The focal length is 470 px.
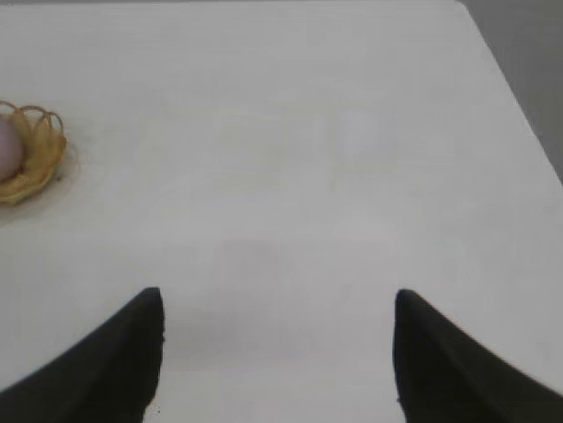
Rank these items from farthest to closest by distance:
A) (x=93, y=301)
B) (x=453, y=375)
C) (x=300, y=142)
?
1. (x=300, y=142)
2. (x=93, y=301)
3. (x=453, y=375)

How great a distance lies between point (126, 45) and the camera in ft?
1.90

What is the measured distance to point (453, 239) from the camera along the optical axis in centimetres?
40.6

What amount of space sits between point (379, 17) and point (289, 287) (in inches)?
16.58

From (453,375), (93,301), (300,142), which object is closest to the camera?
(453,375)

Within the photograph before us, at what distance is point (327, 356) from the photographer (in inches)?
13.48

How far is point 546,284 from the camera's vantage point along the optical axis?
38.0cm

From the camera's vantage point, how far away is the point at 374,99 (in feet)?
1.70

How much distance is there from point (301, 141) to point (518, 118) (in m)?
0.23

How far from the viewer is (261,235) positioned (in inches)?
15.99

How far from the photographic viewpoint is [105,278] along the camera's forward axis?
37.9cm

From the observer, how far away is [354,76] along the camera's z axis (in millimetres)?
543

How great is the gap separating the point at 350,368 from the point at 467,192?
20.4 cm

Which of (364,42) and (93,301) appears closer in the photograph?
(93,301)

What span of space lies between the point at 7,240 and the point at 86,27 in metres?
0.33

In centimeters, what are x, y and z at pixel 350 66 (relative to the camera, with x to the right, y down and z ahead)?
(8.2, -17.1, 55.4)

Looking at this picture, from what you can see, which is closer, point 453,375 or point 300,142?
point 453,375

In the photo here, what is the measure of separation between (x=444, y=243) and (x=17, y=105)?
457 millimetres

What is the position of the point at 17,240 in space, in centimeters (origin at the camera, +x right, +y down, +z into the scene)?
(-22.2, 2.4, 40.1)

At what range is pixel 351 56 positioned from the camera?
56.7 centimetres

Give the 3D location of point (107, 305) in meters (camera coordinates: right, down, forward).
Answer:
(-0.133, 0.072, 0.365)

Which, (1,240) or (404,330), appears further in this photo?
(1,240)
